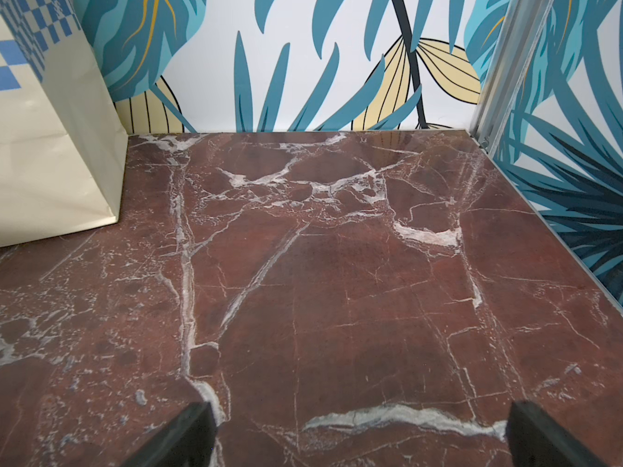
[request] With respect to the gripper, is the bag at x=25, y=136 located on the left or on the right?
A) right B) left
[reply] B)
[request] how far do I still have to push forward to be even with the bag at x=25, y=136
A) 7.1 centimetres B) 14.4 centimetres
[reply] B)
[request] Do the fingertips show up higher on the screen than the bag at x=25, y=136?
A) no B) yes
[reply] A)
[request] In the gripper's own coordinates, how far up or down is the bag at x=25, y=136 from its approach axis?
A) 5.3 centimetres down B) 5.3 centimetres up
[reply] B)
